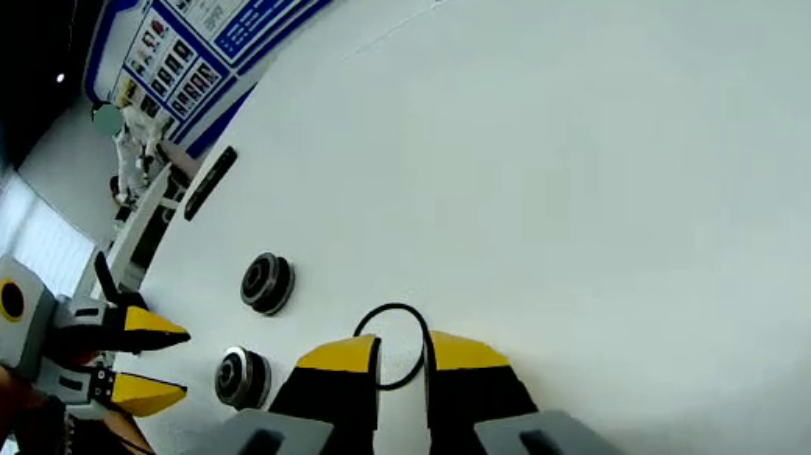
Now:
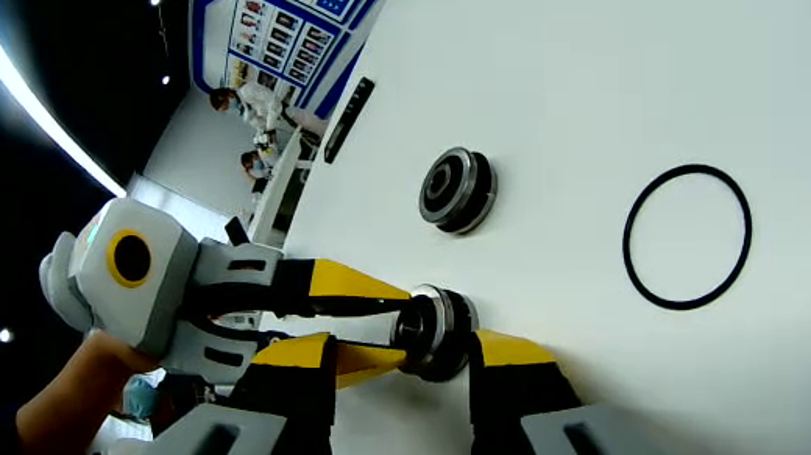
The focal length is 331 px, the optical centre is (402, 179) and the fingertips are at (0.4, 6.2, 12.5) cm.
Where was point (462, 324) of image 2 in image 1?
[258, 377]
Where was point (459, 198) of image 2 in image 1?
[264, 291]
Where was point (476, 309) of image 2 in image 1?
[270, 368]
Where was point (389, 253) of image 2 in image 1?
[219, 316]
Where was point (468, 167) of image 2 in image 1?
[273, 269]
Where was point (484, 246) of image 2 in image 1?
[280, 326]
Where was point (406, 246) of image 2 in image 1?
[231, 314]
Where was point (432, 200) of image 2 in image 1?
[248, 289]
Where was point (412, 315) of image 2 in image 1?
[226, 365]
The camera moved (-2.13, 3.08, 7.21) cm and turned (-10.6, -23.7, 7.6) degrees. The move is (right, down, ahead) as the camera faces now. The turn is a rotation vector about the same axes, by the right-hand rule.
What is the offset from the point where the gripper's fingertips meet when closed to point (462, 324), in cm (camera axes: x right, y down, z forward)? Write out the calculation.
Match in image 1: (258, 377)
Lens distortion: too large to triangulate
Depth ≈ 12.4 cm
Right of the camera ≈ 2.4 cm
Down from the camera ≈ 5.9 cm
From the fingertips = (right, down, depth) - fingertips = (2.4, 5.9, 12.4) - (0.4, 6.2, 12.5) = (2.0, -0.3, -0.1) cm
Between the fingers? maybe
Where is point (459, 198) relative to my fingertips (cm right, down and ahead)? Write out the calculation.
Match in image 1: (264, 291)
Lens distortion: too large to triangulate
Depth ≈ 14.9 cm
Right of the camera = (x - centre x) * depth / focal length = (459 - 402) * 14.9 / 331 = 2.6 cm
Down from the camera = (y - centre y) * depth / focal length = (198 - 179) * 14.9 / 331 = 0.9 cm
From the fingertips = (right, down, depth) - fingertips = (2.6, 0.9, 14.9) - (0.4, 6.2, 12.5) = (2.2, -5.3, 2.4) cm
Between the fingers? no
